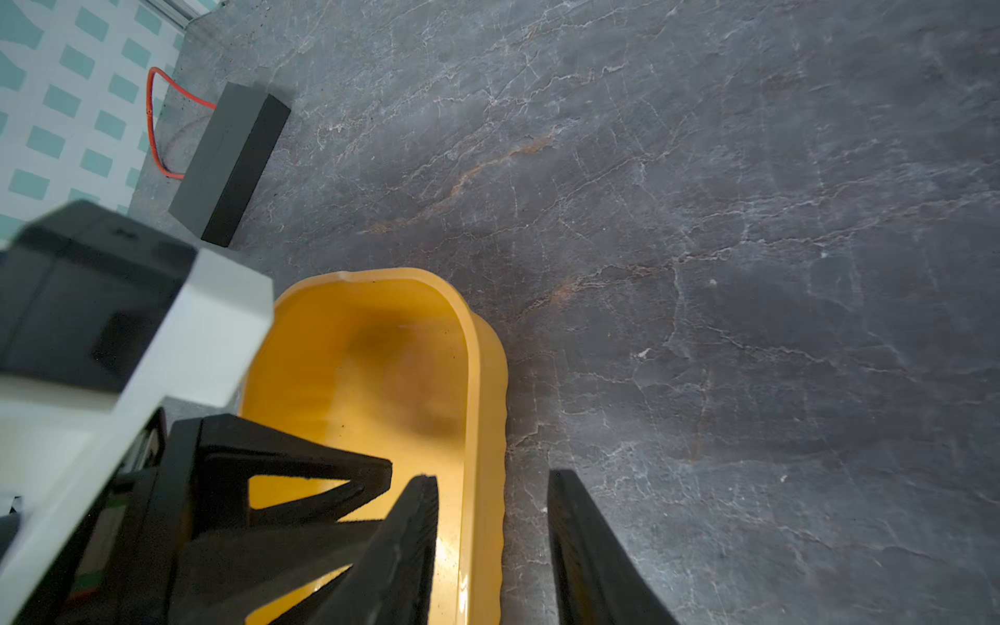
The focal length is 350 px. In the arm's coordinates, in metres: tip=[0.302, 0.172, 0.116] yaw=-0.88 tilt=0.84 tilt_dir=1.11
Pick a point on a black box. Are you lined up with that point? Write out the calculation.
Black box: pixel (210, 202)
Spot straight below the gripper: (578, 458)
Offset right in the image ≈ -0.367 m
Offset up in the image ≈ 0.220 m
Image right, in the arm's axes = (cos(yaw), sin(yaw)) = (cos(-0.88), sin(-0.88)) = (0.637, -0.771)
Image up, in the arm's axes = (-sin(yaw), cos(yaw)) = (0.771, 0.637)
Move = offset right × image right + offset up × image up = -0.367 × (0.637, -0.771) + 0.220 × (0.771, 0.637) = (-0.064, 0.423) m
New position = tip + move = (0.302, 0.172) + (-0.064, 0.423) = (0.238, 0.595) m
Length of the move = √((-0.064)² + 0.423²) = 0.428 m
Lined up (within 0.02 m)? 0.428 ≥ 0.02, so no
